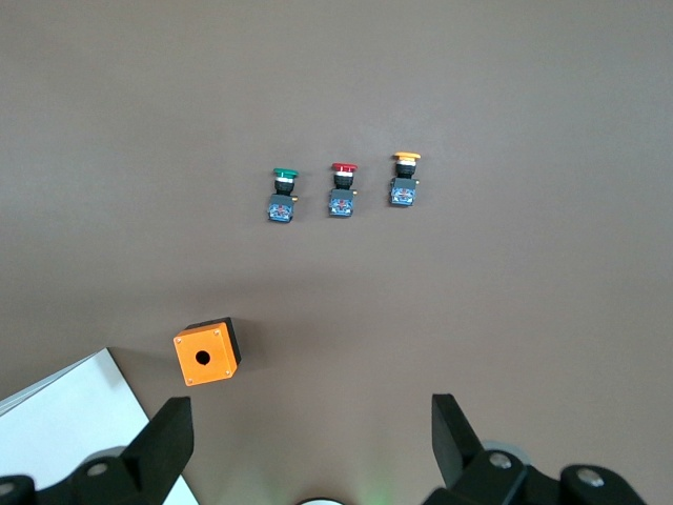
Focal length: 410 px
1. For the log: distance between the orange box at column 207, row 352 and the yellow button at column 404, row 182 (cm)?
It comes to 39.1 cm.
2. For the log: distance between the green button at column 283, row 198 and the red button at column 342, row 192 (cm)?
It comes to 8.8 cm.
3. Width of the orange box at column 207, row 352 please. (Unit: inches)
Looks like 3.5 in.
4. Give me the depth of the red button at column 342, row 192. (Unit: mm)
Somewhere near 607 mm.
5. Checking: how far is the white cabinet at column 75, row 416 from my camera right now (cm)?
Depth: 53.0 cm.
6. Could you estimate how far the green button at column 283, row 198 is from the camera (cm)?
It's about 60.9 cm away.
